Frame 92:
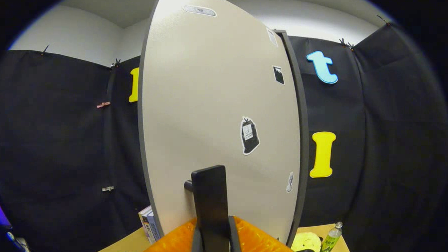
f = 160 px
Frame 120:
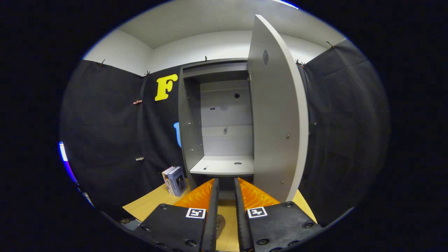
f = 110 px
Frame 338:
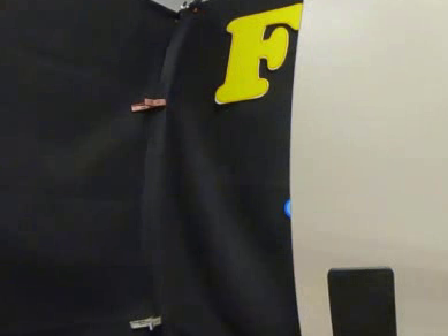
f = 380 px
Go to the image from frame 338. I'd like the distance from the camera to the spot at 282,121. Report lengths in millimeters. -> 878 millimeters
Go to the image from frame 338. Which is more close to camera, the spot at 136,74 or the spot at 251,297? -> the spot at 251,297
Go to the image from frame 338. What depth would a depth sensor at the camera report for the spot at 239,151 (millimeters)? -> 946 millimeters
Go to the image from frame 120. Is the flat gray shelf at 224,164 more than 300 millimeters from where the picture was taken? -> yep
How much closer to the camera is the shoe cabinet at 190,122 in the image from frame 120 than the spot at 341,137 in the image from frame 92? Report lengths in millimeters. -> 238 millimeters
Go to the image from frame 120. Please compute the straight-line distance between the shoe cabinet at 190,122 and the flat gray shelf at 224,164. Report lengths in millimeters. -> 318 millimeters
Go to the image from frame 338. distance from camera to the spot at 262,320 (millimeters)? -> 854 millimeters
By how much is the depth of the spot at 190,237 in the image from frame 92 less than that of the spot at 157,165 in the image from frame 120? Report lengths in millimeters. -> 893 millimeters
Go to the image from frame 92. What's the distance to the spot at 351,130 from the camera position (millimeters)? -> 809 millimeters
